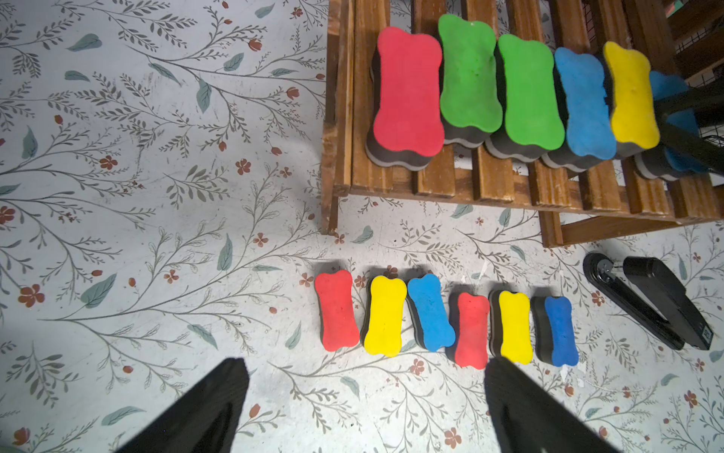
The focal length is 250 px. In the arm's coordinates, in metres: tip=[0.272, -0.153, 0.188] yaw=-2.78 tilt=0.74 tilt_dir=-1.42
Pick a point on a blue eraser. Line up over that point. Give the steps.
Blue eraser: pixel (433, 329)
Spot straight below the gripper: (331, 325)
Error right in the picture ~ 0.105 m
Error up in the picture ~ -0.005 m
Picture right, in the arm's axes = (cos(yaw), sin(yaw)) = (cos(-2.78), sin(-2.78)) = (-0.935, -0.354)
Picture up, in the arm's axes = (-sin(yaw), cos(yaw)) = (0.354, -0.935)
Move = error right * picture right + error up * picture up = 0.105 * (-0.935, -0.354) + (-0.005) * (0.354, -0.935) = (-0.100, -0.032) m
Goal = tip + move = (0.272, -0.153) + (-0.100, -0.032) = (0.172, -0.185) m
Distance to move = sqrt((-0.100)**2 + (-0.032)**2) = 0.105 m
Already lined up (within 0.02 m)? 0.105 >= 0.02, so no
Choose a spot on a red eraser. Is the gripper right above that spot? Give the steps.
Red eraser: pixel (333, 285)
Spot straight below the gripper: (331, 325)
Error right in the picture ~ 0.000 m
Error up in the picture ~ 0.035 m
Picture right, in the arm's axes = (cos(yaw), sin(yaw)) = (cos(-2.78), sin(-2.78)) = (-0.935, -0.354)
Picture up, in the arm's axes = (-sin(yaw), cos(yaw)) = (0.354, -0.935)
Move = error right * picture right + error up * picture up = 0.000 * (-0.935, -0.354) + 0.035 * (0.354, -0.935) = (0.012, -0.033) m
Goal = tip + move = (0.272, -0.153) + (0.012, -0.033) = (0.284, -0.186) m
Distance to move = sqrt(0.012**2 + (-0.033)**2) = 0.035 m
Lined up (within 0.02 m)? 0.035 >= 0.02, so no
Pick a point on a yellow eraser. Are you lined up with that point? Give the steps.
Yellow eraser: pixel (388, 290)
Spot straight below the gripper: (331, 325)
Error right in the picture ~ 0.058 m
Error up in the picture ~ 0.031 m
Picture right, in the arm's axes = (cos(yaw), sin(yaw)) = (cos(-2.78), sin(-2.78)) = (-0.935, -0.354)
Picture up, in the arm's axes = (-sin(yaw), cos(yaw)) = (0.354, -0.935)
Move = error right * picture right + error up * picture up = 0.058 * (-0.935, -0.354) + 0.031 * (0.354, -0.935) = (-0.043, -0.050) m
Goal = tip + move = (0.272, -0.153) + (-0.043, -0.050) = (0.229, -0.203) m
Distance to move = sqrt((-0.043)**2 + (-0.050)**2) = 0.066 m
Lined up (within 0.02 m)? 0.066 >= 0.02, so no
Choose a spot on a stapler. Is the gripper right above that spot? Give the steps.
Stapler: pixel (660, 279)
Spot straight below the gripper: (331, 325)
Error right in the picture ~ 0.350 m
Error up in the picture ~ 0.041 m
Picture right, in the arm's axes = (cos(yaw), sin(yaw)) = (cos(-2.78), sin(-2.78)) = (-0.935, -0.354)
Picture up, in the arm's axes = (-sin(yaw), cos(yaw)) = (0.354, -0.935)
Move = error right * picture right + error up * picture up = 0.350 * (-0.935, -0.354) + 0.041 * (0.354, -0.935) = (-0.313, -0.162) m
Goal = tip + move = (0.272, -0.153) + (-0.313, -0.162) = (-0.041, -0.315) m
Distance to move = sqrt((-0.313)**2 + (-0.162)**2) = 0.352 m
Lined up (within 0.02 m)? 0.352 >= 0.02, so no
